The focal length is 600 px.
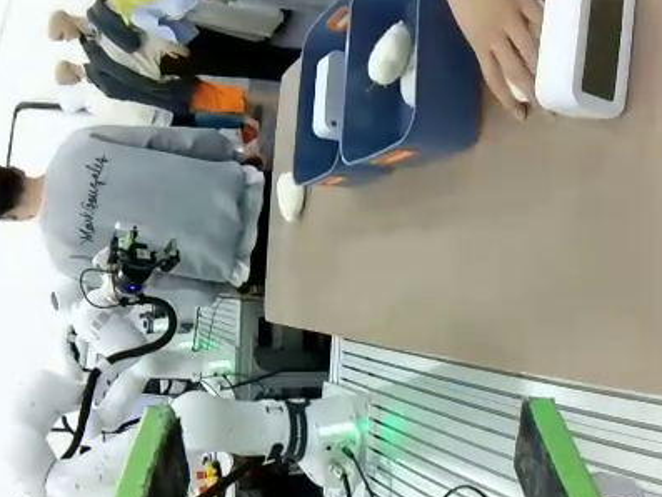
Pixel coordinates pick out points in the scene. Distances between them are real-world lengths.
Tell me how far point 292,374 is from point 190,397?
1.34 metres

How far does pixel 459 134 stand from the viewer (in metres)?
0.67

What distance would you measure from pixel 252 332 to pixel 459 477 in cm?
152.4

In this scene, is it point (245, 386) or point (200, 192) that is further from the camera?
point (245, 386)

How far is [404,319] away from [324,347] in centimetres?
171.5

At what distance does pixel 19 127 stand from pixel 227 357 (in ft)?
11.62

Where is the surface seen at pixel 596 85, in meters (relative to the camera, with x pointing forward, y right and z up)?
(0.462, 0.221, 0.139)

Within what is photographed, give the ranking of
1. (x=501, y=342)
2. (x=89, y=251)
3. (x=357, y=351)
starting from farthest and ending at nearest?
(x=89, y=251)
(x=357, y=351)
(x=501, y=342)

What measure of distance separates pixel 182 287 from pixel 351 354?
2.689 feet

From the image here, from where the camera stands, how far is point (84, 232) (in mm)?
1665

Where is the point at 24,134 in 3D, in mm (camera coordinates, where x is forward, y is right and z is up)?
(4674, -2649, 964)

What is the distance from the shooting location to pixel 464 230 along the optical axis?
0.70 metres

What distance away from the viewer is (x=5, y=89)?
14.930 ft

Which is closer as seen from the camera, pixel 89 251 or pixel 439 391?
pixel 439 391

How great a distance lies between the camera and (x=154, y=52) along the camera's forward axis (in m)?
2.94

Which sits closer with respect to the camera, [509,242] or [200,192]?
[509,242]

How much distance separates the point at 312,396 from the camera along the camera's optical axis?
97.79 inches

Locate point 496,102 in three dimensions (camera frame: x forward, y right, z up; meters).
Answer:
(0.660, 0.187, 0.168)

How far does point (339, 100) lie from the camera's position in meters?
0.93

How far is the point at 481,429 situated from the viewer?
0.86 meters

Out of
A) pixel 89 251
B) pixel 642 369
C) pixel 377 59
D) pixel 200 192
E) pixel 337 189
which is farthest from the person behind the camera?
pixel 200 192

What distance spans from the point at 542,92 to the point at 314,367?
81.19 inches

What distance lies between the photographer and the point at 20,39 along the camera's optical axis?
15.086 ft
